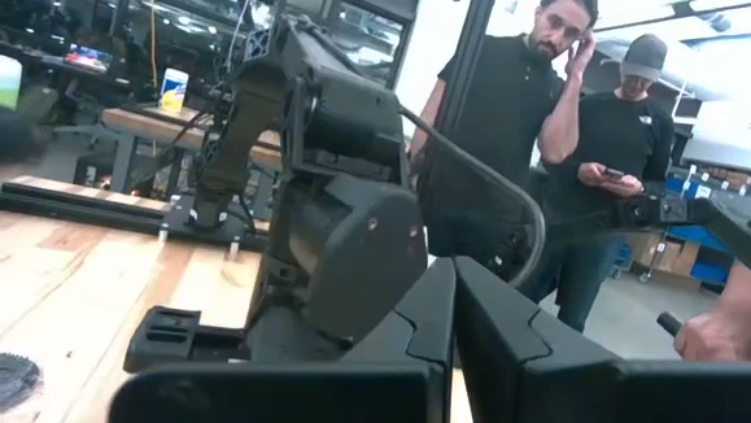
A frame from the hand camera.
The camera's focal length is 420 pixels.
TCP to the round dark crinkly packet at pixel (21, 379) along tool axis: 6.3 inches
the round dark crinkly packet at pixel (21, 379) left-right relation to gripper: left
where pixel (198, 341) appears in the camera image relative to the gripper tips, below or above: below
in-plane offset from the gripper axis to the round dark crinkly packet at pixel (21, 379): left 12.7 inches and down 7.6 inches
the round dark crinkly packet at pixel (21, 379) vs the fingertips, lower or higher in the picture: lower
